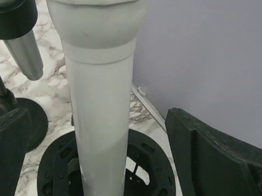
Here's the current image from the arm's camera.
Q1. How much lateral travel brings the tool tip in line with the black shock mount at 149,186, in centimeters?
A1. 3.8 centimeters right

